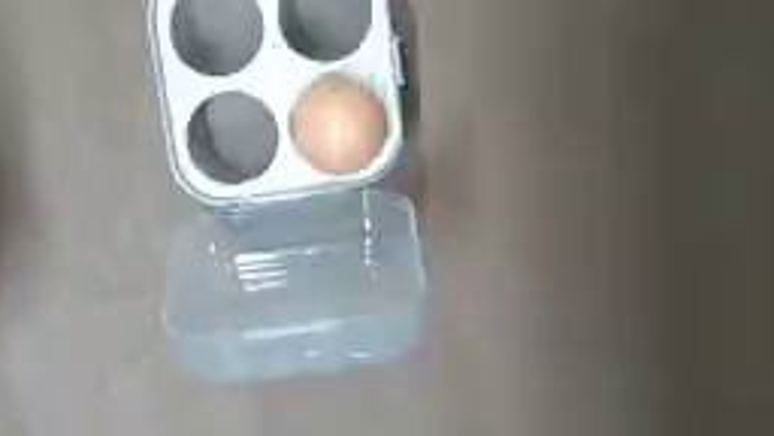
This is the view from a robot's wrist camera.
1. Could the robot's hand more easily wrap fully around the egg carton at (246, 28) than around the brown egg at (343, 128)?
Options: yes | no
no
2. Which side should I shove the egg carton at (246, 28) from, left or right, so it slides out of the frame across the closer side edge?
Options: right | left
right
